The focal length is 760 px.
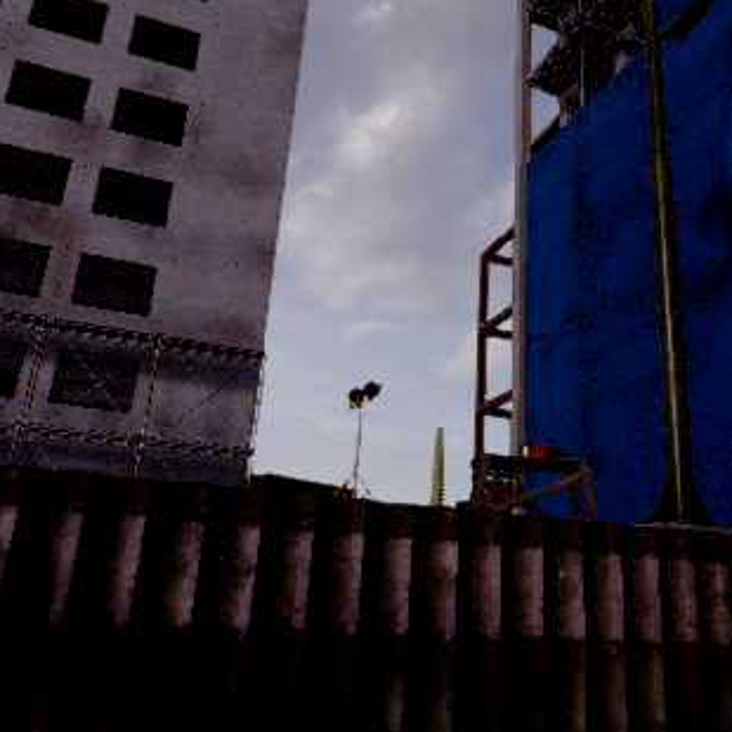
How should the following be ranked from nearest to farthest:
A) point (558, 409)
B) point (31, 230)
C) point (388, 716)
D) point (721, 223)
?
point (388, 716) → point (721, 223) → point (558, 409) → point (31, 230)

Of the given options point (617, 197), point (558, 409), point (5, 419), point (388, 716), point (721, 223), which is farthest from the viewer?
point (5, 419)

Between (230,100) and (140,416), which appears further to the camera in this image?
(230,100)

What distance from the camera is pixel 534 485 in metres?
25.4

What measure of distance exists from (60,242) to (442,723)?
2852cm

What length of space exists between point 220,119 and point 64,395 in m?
16.1

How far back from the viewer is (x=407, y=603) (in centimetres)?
743

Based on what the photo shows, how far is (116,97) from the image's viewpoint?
33.7 meters

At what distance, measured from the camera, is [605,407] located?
22.0 meters

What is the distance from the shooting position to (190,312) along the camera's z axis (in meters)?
32.2

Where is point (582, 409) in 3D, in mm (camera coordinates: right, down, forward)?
(6853, 1348, 23223)

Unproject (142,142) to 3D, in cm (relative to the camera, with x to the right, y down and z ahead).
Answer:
(-946, -970, 3346)

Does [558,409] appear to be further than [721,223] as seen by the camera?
Yes

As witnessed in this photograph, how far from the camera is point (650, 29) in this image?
1190cm

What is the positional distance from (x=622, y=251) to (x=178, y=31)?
82.6 ft

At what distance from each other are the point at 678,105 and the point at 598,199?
4463 mm

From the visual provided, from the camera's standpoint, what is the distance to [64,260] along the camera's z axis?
31.2 metres

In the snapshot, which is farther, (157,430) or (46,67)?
(46,67)

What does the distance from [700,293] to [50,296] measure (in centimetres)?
2399

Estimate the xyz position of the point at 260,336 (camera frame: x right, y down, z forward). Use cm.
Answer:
(-431, -132, 3280)

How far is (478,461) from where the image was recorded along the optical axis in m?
10.3

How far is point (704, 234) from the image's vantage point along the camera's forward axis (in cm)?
1819

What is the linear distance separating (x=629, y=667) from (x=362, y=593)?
317 centimetres
